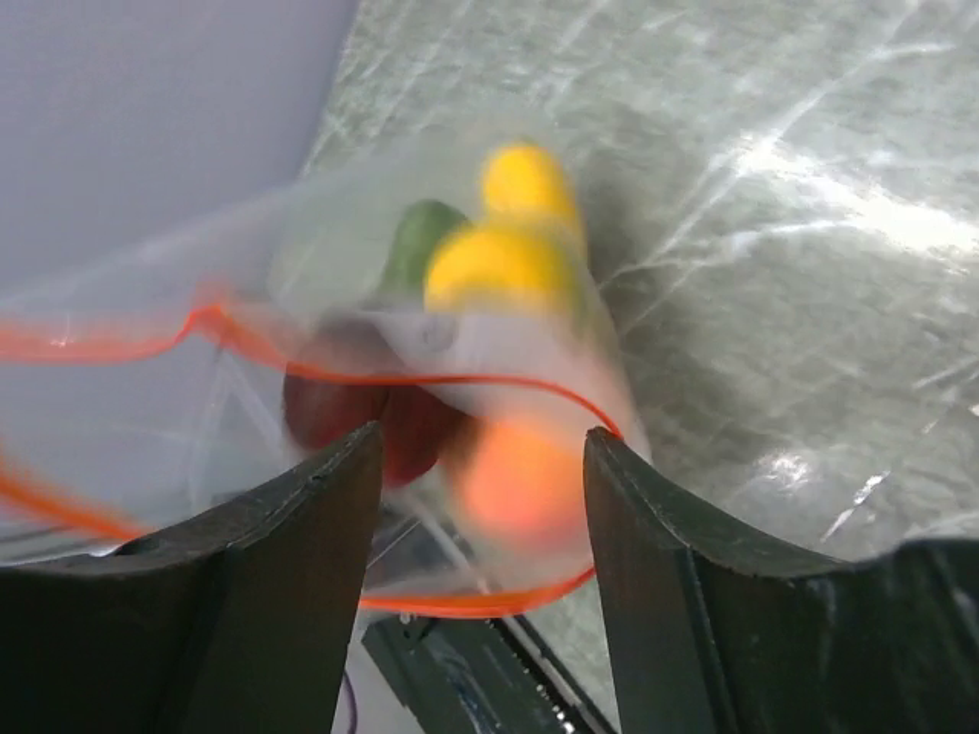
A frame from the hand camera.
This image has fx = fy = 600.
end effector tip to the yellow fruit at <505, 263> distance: 12cm
